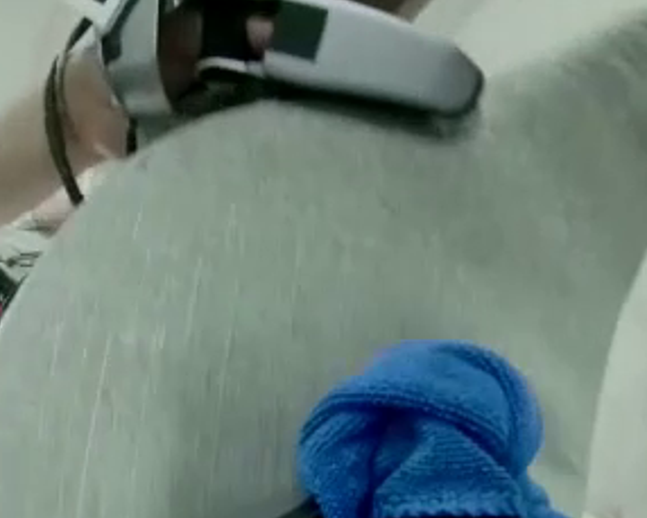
Is it more than 19 centimeters from the camera to the spot at column 645, row 401?
Answer: yes
What distance is there between the spot at column 645, row 401 and the spot at column 333, row 134?
Answer: Approximately 73.3 centimeters.
In this image, which is closer: the spot at column 639, row 360 or the spot at column 471, row 78?
Answer: The spot at column 471, row 78 is the nearer one.
Distance from the spot at column 315, row 168 to the spot at column 641, row 277?
Answer: It comes to 83.1 centimeters.
What is the true 3D distance from the spot at column 639, row 360 to the spot at column 417, row 114?
Answer: Approximately 72.6 centimeters.
